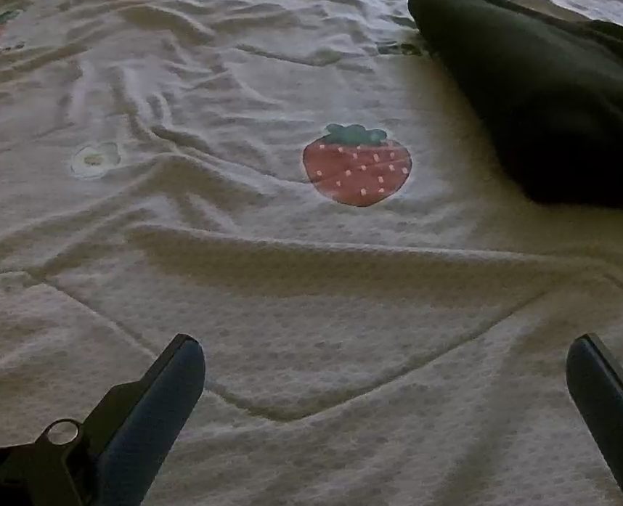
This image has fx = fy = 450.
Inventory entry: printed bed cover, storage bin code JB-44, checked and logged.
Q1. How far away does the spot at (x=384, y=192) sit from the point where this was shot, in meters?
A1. 0.209

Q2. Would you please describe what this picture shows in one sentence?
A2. A gripper with its two dark fingers apart is above a pale, wrinkled fabric printed with a red strawberry and a small white flower, with a dark object at the upper right.

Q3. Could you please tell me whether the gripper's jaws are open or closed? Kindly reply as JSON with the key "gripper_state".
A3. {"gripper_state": "open"}

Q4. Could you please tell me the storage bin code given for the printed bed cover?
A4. The storage bin code is JB-44.

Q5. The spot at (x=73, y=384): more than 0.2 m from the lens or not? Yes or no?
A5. No

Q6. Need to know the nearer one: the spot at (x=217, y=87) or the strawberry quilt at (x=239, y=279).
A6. strawberry quilt at (x=239, y=279)

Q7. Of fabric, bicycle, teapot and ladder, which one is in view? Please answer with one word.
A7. Fabric

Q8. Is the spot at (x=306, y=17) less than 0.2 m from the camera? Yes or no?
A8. No

